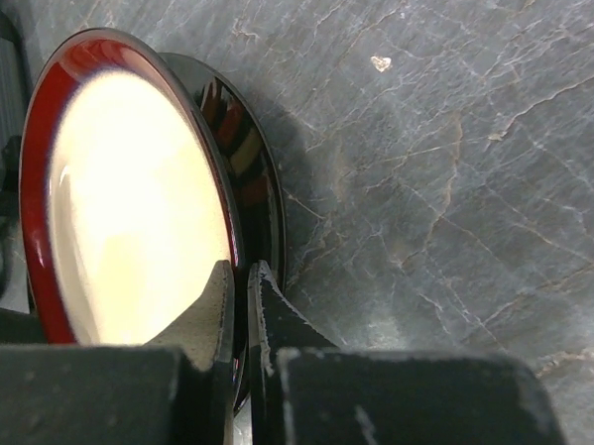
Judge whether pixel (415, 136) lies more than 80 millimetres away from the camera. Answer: yes
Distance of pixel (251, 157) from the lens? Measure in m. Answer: About 0.181 metres.
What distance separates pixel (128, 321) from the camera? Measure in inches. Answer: Somewhere near 8.7 inches.
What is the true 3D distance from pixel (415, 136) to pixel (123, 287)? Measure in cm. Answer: Straight line: 16.4 centimetres.
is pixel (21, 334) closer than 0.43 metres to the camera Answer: yes
